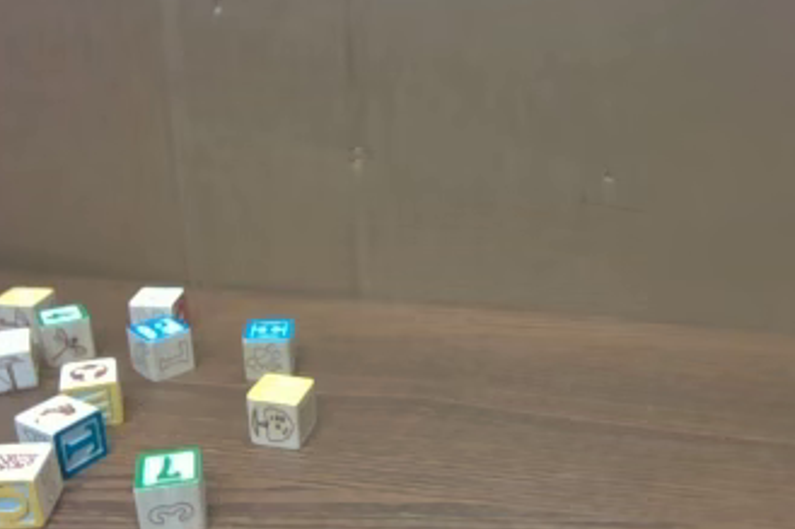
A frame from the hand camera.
[request] Given the white cube at (1, 349) and the green-faced cube at (167, 477), return the one closer to the camera.
[reply] green-faced cube
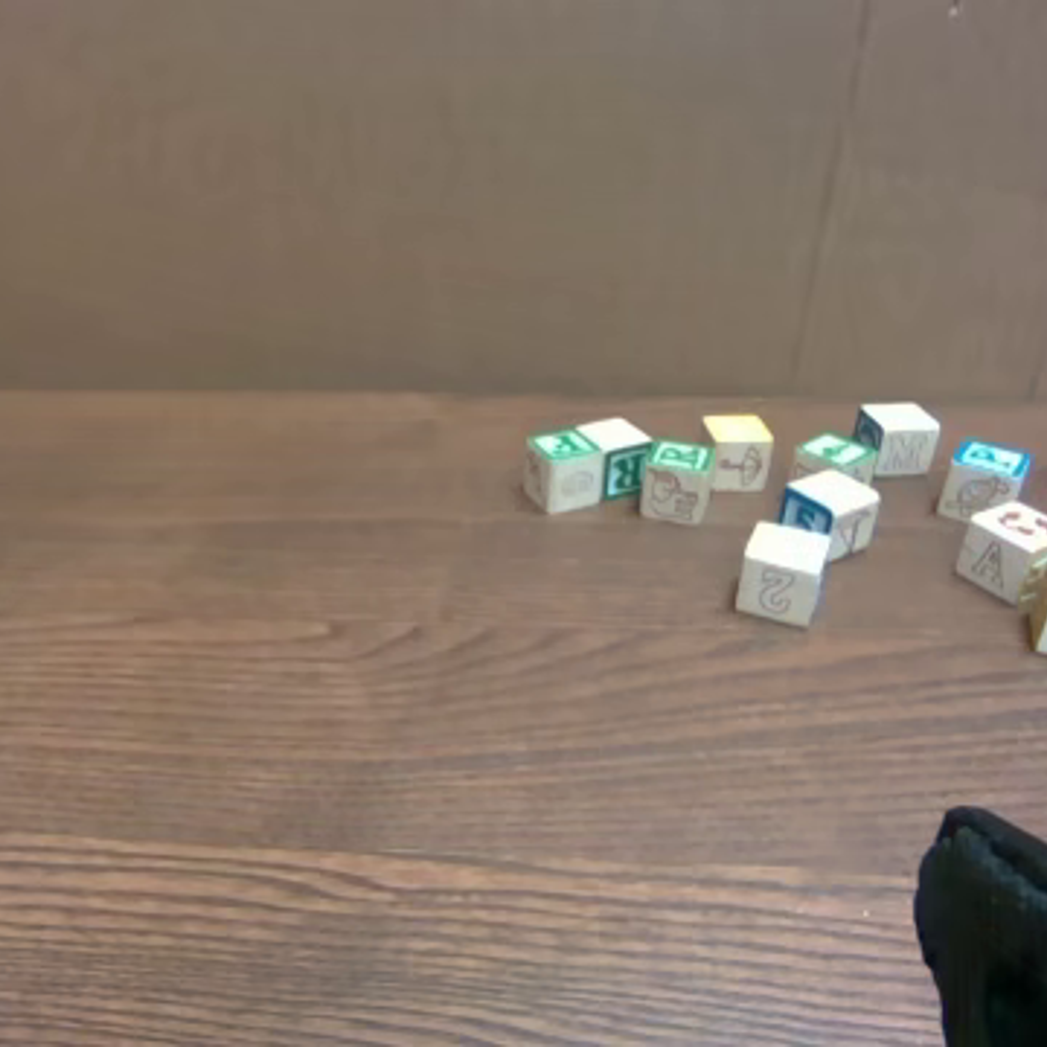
[request] Given the green-faced cube at (676, 495) and the white cube at (783, 554), return the one closer to the camera.
[reply] white cube
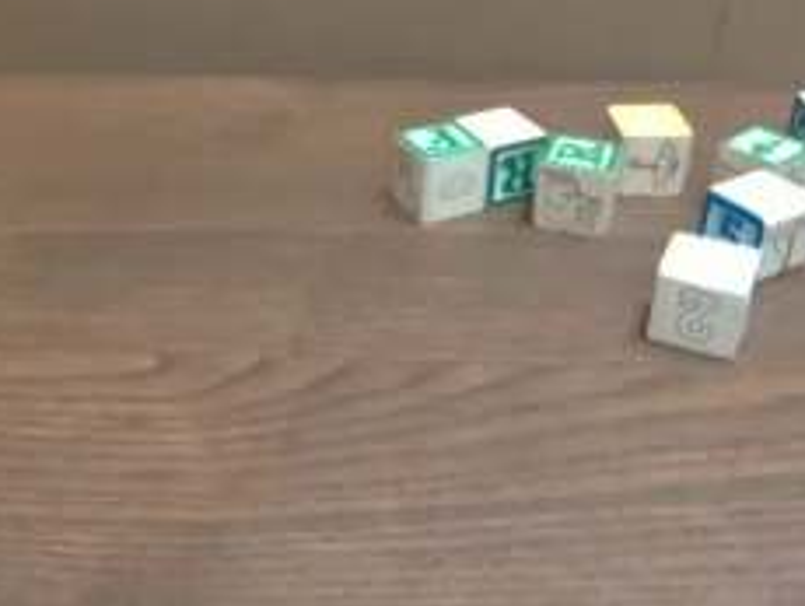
[request] Given the white cube at (705, 274) and the green-faced cube at (575, 201), return the one closer to the camera.
[reply] white cube
